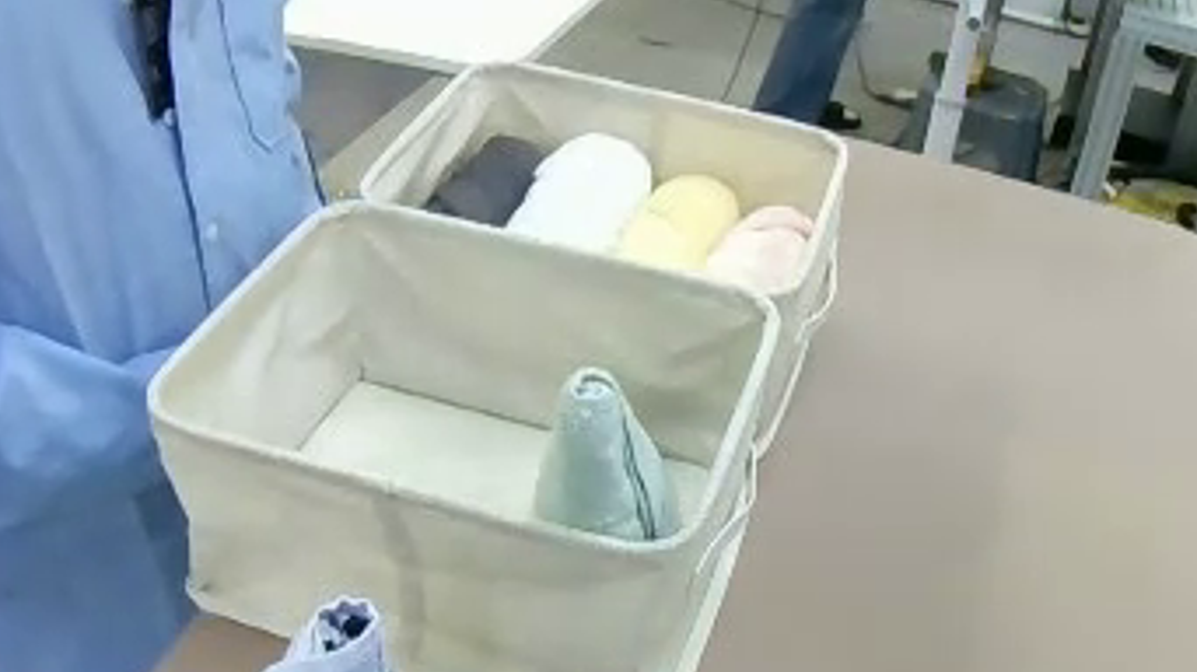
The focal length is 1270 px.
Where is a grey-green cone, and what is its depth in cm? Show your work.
Position in the image: (607, 460)
Edge pixels: (609, 376), (609, 537)
Apparent span = 537 - 376 = 161 px
Actual span ≈ 7.3 cm
Depth = focal length * actual span / apparent span = 1270 * 7.3 / 161 = 57.6 cm
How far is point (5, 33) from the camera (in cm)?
58.4
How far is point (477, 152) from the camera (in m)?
0.90
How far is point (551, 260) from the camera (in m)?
0.71
